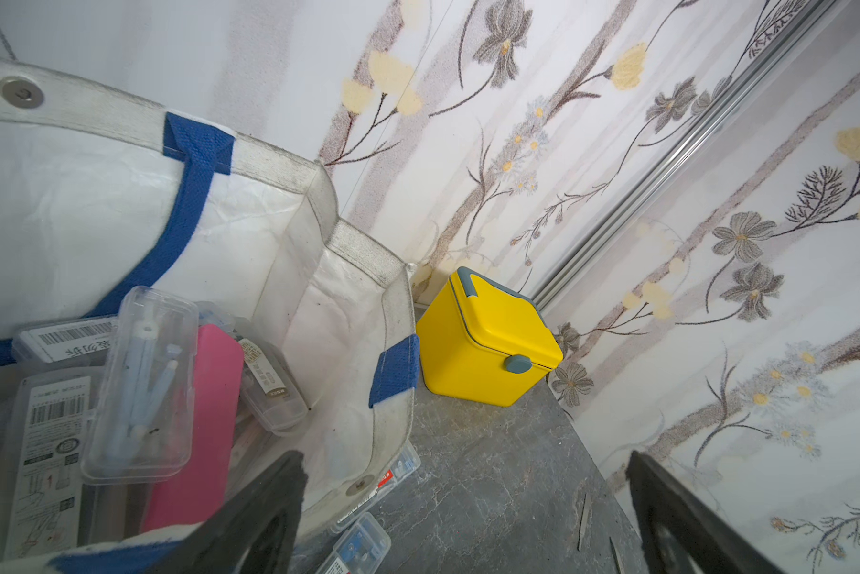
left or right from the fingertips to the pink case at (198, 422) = left
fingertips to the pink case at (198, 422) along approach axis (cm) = 10
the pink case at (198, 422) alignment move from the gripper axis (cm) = 19 to the left; 10 down
